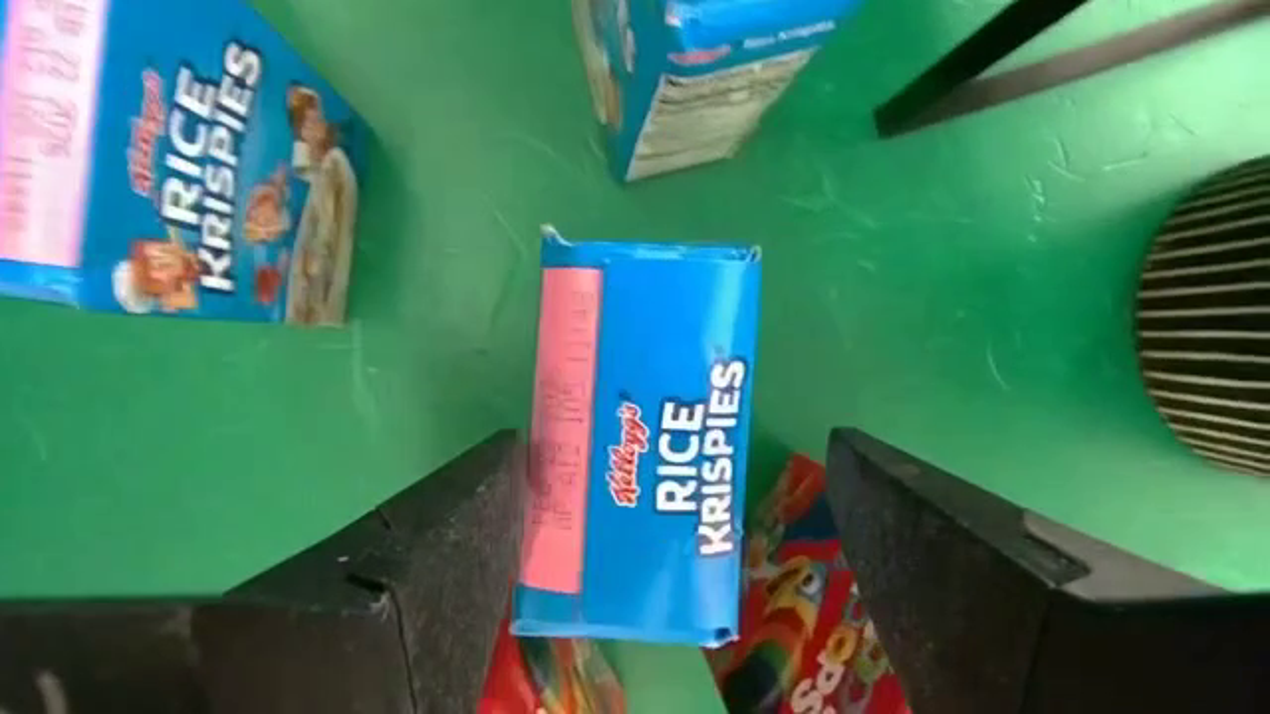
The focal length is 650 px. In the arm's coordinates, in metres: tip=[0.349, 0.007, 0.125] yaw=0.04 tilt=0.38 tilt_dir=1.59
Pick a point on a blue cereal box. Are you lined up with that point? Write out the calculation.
Blue cereal box: pixel (639, 441)
Where the gripper would land: (691, 466)
Gap right in the image ≈ -0.008 m
Gap up in the image ≈ 0.004 m
Image right, in the arm's axes = (cos(yaw), sin(yaw)) = (cos(0.04), sin(0.04)) = (0.999, 0.040)
Image up, in the arm's axes = (-sin(yaw), cos(yaw)) = (-0.040, 0.999)
Move = gap right * image right + gap up * image up = -0.008 * (0.999, 0.040) + 0.004 * (-0.040, 0.999) = (-0.008, 0.004) m
Target = tip + move = (0.349, 0.007) + (-0.008, 0.004) = (0.341, 0.011) m
Length of the move = sqrt((-0.008)^2 + 0.004^2) = 0.009 m
Lined up (within 0.02 m)? 0.009 < 0.02, so yes
